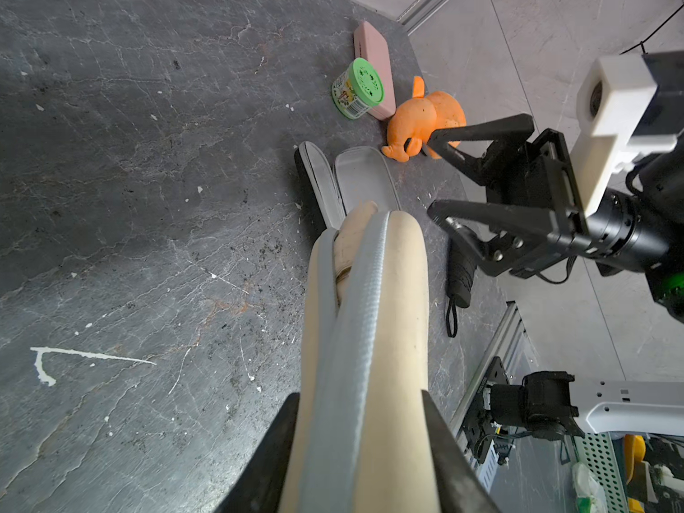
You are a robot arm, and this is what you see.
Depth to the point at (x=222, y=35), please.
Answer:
It's about 344 millimeters away.
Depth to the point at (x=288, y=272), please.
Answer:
It's about 339 millimeters away.
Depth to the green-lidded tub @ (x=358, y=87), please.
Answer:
It's about 423 millimeters away.
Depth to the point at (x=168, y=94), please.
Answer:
It's about 289 millimeters away.
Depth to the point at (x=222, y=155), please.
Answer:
It's about 314 millimeters away.
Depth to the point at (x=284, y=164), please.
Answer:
It's about 366 millimeters away.
